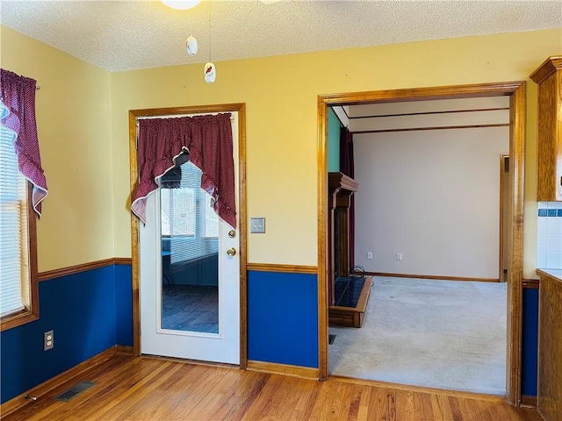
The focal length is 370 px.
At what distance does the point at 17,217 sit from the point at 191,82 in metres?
1.57

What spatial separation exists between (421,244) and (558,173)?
416cm

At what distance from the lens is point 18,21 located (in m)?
2.23

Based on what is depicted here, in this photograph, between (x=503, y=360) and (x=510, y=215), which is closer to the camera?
(x=510, y=215)

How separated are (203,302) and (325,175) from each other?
142cm

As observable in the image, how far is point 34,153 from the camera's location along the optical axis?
7.79 feet

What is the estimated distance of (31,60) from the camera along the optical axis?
8.05ft

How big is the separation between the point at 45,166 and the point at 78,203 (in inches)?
15.2

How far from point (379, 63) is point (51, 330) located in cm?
299

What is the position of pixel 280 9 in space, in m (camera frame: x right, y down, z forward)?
(0.00, -1.14, 2.08)

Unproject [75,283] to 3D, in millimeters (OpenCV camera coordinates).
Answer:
(-1563, 559, 2799)

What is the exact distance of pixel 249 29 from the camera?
233 cm

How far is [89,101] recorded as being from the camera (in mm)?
2945

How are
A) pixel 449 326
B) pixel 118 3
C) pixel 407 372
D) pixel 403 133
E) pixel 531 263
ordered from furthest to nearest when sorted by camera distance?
1. pixel 403 133
2. pixel 449 326
3. pixel 407 372
4. pixel 531 263
5. pixel 118 3

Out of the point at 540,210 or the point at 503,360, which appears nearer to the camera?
the point at 540,210

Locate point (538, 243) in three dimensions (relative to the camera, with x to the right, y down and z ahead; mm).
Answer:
(1662, 212, 2367)

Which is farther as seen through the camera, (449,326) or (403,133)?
(403,133)

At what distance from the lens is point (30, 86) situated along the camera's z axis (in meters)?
2.37

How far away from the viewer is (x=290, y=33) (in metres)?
2.40

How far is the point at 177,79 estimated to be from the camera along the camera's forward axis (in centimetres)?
299

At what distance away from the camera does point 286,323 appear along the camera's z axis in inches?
109

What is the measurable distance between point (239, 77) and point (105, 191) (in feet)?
4.82

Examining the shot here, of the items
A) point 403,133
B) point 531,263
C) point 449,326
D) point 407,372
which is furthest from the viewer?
point 403,133
